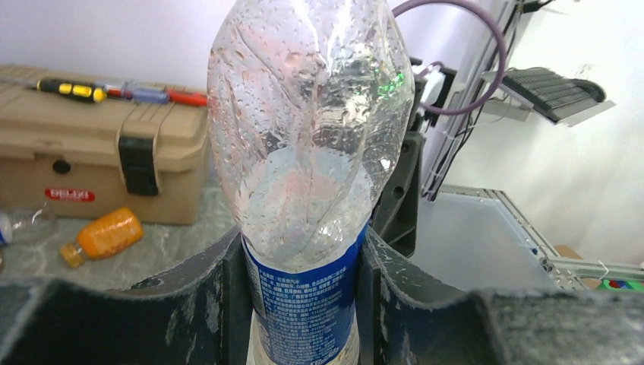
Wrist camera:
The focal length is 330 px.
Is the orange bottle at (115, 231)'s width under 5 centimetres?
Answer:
No.
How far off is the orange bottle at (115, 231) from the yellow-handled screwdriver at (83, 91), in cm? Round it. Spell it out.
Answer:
Twenty-four centimetres.
